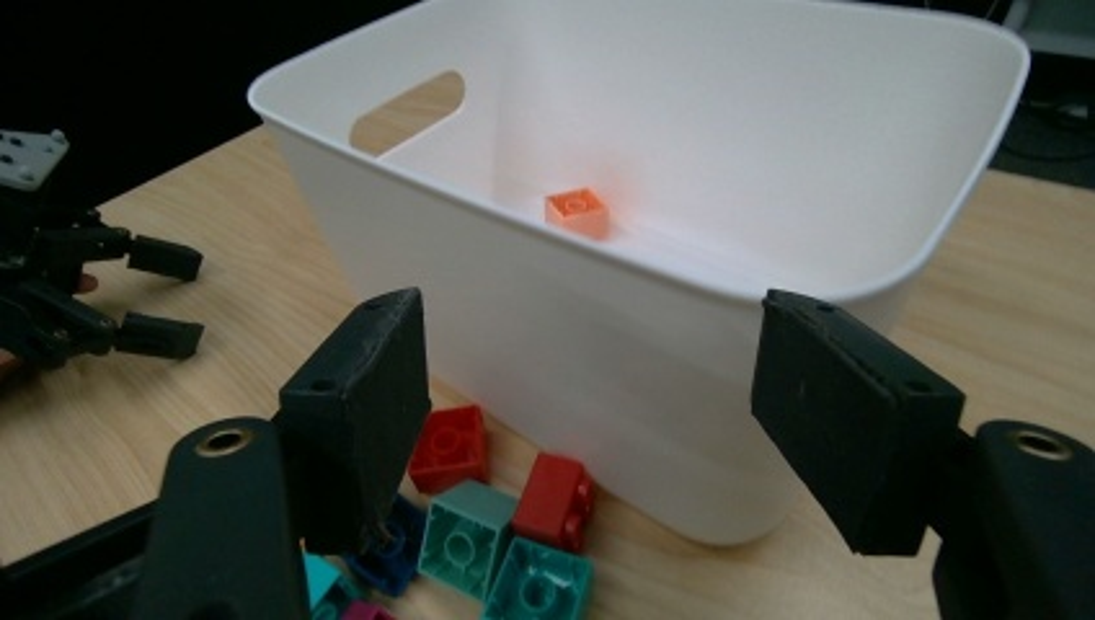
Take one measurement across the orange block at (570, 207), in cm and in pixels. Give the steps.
Real size ≈ 4.2 cm
Endpoints: (546, 199), (607, 219)
Size in pixels = √((607 − 546)² + (219 − 199)²) = 64 px
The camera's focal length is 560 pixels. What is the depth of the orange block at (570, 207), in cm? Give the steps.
Depth = focal length × real size / size in pixels = 560 × 4.2 / 64 = 36.8 cm
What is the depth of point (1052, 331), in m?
0.279
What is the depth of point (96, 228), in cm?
35.0
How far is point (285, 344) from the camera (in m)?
0.335
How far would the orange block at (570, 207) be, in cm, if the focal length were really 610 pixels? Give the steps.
Depth = focal length × real size / size in pixels = 610 × 4.2 / 64 = 40.0 cm
